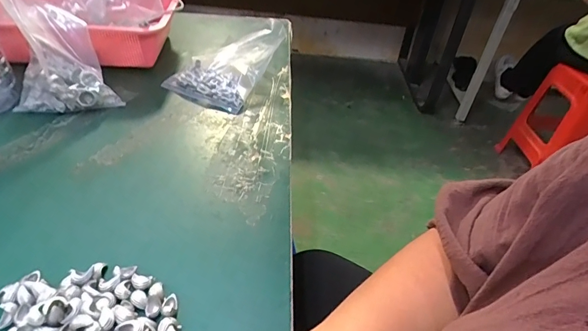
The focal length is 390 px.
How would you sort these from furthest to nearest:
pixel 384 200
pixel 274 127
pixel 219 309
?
pixel 384 200, pixel 274 127, pixel 219 309

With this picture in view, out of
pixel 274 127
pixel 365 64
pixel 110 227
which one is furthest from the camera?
pixel 365 64

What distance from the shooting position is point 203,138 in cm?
51.1

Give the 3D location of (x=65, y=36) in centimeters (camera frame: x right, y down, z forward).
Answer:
(-31.9, -18.0, 53.9)

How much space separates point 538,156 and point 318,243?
1.10m

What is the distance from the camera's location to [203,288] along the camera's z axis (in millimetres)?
348

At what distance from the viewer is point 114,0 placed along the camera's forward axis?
23.18 inches

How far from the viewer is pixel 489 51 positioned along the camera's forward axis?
2431 millimetres

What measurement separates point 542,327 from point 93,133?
0.52 meters

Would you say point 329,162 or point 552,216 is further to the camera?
point 329,162

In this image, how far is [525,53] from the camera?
2.44 meters

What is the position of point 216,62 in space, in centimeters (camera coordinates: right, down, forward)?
(-13.1, -17.3, 64.8)

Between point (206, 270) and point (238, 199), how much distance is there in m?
0.10

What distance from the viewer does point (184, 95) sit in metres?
0.59

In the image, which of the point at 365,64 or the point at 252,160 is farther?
the point at 365,64

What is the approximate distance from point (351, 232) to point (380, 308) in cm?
110.2

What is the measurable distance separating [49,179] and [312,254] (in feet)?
1.16

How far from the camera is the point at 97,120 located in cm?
53.1

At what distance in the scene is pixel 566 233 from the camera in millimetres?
209

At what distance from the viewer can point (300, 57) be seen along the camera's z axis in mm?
2174

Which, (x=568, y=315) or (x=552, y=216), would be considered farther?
(x=552, y=216)

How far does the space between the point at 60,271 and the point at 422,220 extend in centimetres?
132.6

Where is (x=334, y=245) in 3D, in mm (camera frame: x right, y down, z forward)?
(137, 271, 1315)
